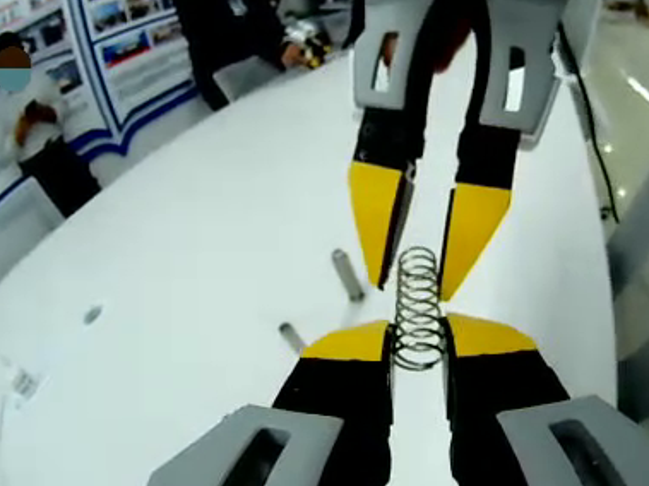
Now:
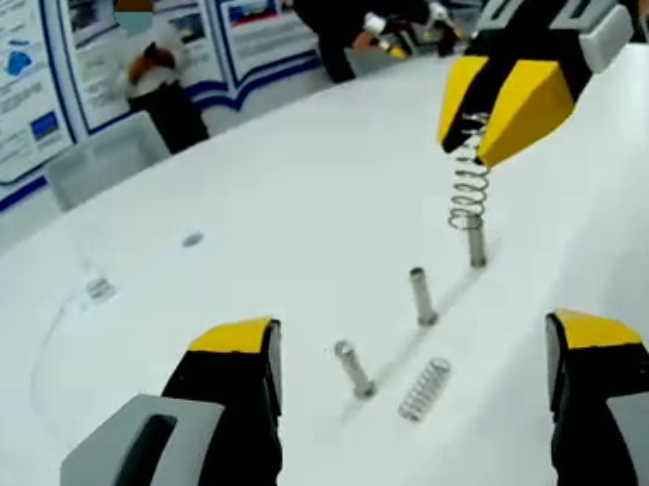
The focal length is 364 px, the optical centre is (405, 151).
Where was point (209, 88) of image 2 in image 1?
[93, 137]
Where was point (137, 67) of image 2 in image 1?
[21, 128]
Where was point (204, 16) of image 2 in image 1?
[79, 61]
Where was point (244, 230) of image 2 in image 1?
[139, 294]
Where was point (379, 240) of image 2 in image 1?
[266, 284]
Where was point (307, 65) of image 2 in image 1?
[185, 97]
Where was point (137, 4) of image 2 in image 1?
[15, 59]
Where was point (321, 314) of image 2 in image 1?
[225, 374]
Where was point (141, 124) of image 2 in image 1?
[33, 189]
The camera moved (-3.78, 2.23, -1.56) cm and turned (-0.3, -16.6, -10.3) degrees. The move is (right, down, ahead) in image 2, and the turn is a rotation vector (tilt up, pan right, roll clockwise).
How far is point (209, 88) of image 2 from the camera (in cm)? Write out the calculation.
In image 1: (93, 137)
Lens distortion: too large to triangulate
Estimated depth ≈ 202.2 cm
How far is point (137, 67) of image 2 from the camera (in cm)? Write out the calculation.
In image 1: (21, 128)
Lens distortion: too large to triangulate
Estimated depth ≈ 140.9 cm
